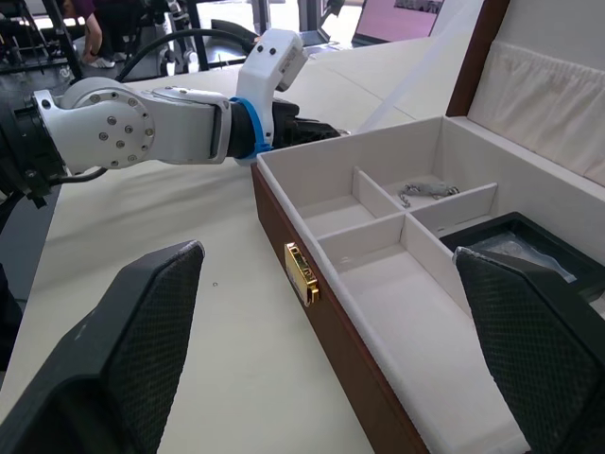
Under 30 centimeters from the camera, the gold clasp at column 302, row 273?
yes

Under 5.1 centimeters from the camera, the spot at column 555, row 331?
no

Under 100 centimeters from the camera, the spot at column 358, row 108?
yes

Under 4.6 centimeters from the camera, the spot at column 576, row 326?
no

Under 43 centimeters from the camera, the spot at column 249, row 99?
yes

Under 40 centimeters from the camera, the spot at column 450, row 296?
yes

